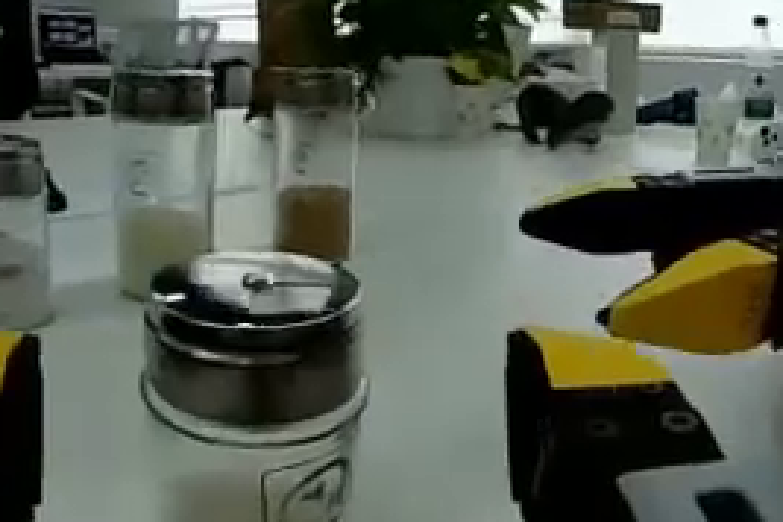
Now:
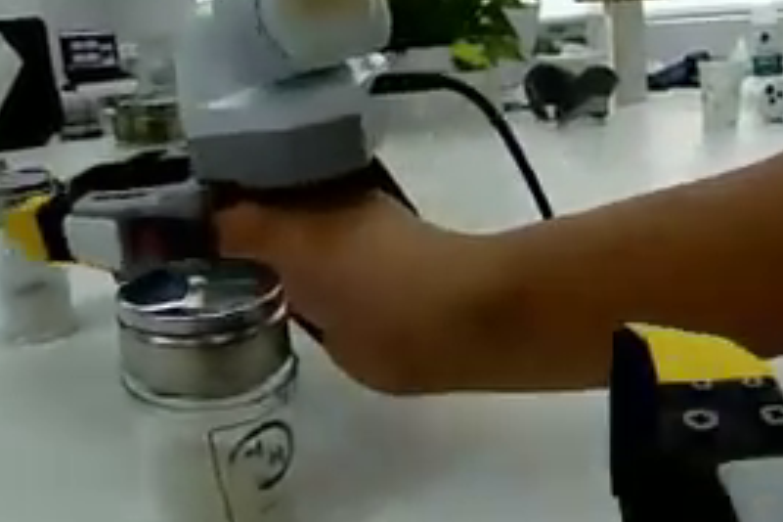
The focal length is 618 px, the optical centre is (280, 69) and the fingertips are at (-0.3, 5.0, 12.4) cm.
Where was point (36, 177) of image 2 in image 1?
[21, 146]
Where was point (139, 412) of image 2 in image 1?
[161, 436]
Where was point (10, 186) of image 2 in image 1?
out of view
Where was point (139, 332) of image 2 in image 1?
[174, 342]
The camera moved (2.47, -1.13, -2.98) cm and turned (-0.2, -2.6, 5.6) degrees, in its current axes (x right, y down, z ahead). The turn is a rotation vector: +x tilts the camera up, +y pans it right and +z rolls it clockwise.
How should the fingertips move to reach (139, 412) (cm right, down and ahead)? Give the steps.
In image 1: (161, 436)
Lens distortion: too large to triangulate
Depth by eye ≈ 13.5 cm
Right of the camera ≈ -3.5 cm
Down from the camera ≈ 8.6 cm
From the fingertips = (right, down, depth) - fingertips = (-3.5, 8.6, 13.5) - (-0.3, 5.0, 12.4) = (-3.2, 3.6, 1.1) cm
Would the fingertips close on that exact spot? no
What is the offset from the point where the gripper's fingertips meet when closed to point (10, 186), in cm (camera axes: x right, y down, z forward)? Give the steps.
In image 1: out of view, so can't triangulate
Depth by eye ≈ 29.3 cm
Right of the camera ≈ -13.9 cm
Down from the camera ≈ 6.0 cm
From the fingertips = (right, down, depth) - fingertips = (-13.9, 6.0, 29.3) - (-0.3, 5.0, 12.4) = (-13.6, 1.0, 16.9) cm
Would the fingertips close on that exact spot? no
